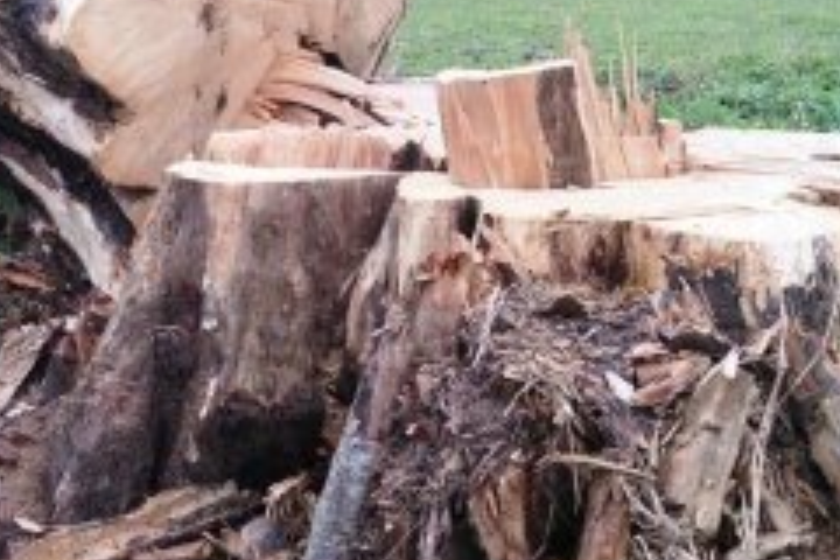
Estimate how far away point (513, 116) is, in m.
2.816
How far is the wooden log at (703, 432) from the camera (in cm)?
227.7
